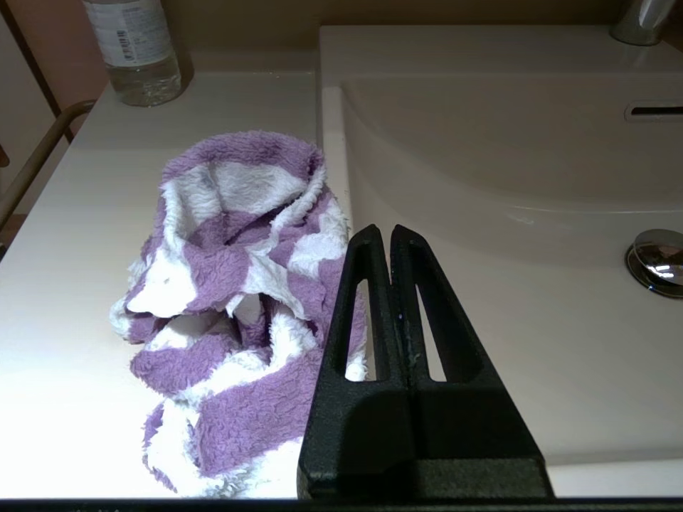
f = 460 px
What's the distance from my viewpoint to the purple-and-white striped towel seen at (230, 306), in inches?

6.8 inches

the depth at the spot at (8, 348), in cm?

27.1 centimetres

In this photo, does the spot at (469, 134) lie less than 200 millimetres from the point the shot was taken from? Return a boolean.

False

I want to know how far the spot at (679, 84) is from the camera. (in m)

0.417 metres

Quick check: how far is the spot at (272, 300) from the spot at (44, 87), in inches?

23.5 inches

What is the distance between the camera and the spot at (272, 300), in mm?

187 millimetres

